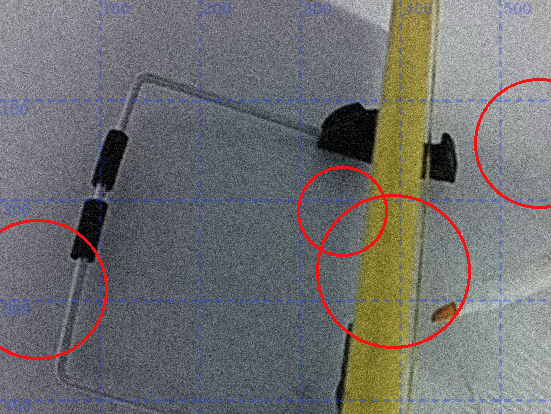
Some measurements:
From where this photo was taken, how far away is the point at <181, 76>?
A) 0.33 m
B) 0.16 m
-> A
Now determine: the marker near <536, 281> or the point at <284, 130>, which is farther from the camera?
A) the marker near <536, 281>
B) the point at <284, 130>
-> B
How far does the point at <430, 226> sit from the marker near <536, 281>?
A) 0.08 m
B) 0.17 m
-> B
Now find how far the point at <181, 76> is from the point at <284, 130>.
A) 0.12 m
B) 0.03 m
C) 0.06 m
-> C
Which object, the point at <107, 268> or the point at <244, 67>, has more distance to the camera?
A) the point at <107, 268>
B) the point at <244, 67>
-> B
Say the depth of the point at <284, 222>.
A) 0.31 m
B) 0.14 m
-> A
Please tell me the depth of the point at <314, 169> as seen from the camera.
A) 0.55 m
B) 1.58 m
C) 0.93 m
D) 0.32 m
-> D
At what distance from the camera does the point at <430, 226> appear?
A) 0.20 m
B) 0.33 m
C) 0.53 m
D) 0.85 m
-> B
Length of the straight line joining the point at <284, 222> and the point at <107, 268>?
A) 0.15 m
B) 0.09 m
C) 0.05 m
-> B
